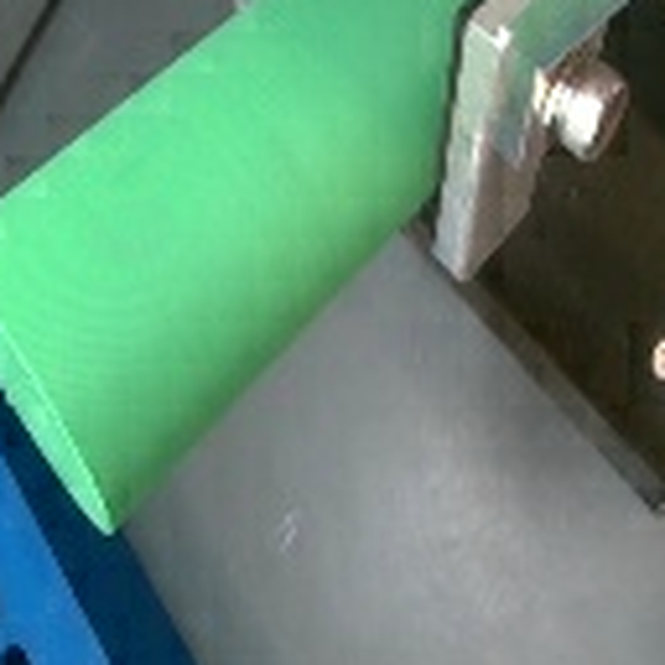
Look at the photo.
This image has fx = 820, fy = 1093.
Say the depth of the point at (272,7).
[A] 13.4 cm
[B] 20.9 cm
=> A
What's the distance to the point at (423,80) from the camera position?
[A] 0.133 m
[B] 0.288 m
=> A
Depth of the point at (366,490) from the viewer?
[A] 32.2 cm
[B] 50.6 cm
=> A
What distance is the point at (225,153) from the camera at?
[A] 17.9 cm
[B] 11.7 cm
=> B
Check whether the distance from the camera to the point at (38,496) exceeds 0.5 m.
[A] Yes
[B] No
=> B
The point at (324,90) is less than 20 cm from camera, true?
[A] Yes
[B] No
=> A
